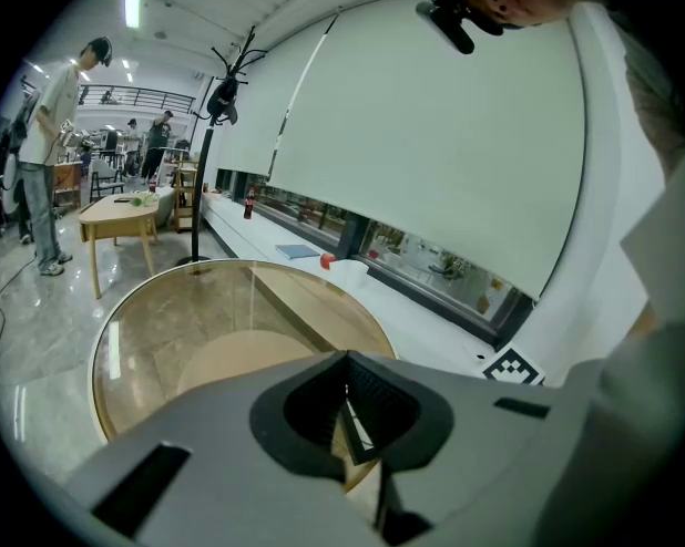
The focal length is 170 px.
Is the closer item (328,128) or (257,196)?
(328,128)

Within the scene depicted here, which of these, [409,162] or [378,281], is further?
[378,281]

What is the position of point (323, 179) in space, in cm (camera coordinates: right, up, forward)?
(-11.2, 52.8, 86.4)

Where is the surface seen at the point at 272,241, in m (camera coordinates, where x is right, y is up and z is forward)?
(-0.407, 0.181, 0.918)

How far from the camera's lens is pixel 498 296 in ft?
2.169

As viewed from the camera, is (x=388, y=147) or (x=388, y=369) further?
(x=388, y=147)

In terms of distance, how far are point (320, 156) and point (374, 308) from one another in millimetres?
876

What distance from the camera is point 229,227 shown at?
124.2 centimetres

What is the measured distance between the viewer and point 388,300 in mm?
712

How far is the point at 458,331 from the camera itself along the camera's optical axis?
640 mm

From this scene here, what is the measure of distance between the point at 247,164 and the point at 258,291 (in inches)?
59.68

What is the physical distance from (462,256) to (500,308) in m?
0.432

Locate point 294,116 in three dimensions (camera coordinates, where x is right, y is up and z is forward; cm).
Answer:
(-35.7, 112.6, 90.9)

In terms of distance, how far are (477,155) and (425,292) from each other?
655 millimetres

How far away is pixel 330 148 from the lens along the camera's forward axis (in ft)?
2.618

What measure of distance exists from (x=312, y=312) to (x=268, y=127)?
1.570 m

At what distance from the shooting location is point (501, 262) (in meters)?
0.481

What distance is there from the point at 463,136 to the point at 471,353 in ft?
2.839

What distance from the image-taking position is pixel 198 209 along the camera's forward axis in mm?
912

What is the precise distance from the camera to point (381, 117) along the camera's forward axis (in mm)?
610

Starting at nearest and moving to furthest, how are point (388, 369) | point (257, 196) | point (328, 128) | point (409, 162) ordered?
point (388, 369) → point (409, 162) → point (328, 128) → point (257, 196)

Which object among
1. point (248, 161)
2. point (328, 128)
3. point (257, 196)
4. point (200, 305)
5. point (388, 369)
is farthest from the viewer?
point (257, 196)

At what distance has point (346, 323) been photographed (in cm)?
48.9
